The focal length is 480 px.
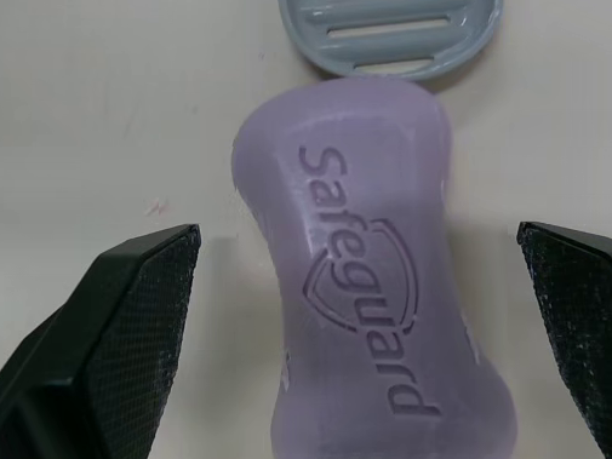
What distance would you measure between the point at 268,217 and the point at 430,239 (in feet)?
0.11

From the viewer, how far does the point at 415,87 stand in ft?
0.34

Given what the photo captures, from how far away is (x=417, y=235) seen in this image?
9.1 centimetres

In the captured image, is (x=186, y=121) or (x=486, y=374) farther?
(x=186, y=121)

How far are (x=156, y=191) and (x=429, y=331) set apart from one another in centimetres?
7.8

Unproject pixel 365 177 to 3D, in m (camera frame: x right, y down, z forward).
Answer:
(0.012, -0.010, 0.092)

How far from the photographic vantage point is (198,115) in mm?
130

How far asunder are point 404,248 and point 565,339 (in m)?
0.03

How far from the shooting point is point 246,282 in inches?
4.44

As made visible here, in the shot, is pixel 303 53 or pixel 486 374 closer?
pixel 486 374

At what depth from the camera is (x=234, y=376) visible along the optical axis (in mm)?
102

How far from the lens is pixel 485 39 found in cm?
12.0

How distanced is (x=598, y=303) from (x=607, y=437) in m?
0.02

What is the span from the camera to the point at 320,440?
3.17 inches

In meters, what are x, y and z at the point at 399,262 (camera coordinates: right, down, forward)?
(0.018, 0.006, 0.089)

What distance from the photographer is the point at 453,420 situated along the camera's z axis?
3.32 inches

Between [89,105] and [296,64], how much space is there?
0.06 metres

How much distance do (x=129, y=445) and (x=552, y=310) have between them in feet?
0.24

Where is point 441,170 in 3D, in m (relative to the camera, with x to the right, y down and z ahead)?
(0.029, -0.013, 0.099)

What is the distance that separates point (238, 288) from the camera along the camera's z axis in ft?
0.37
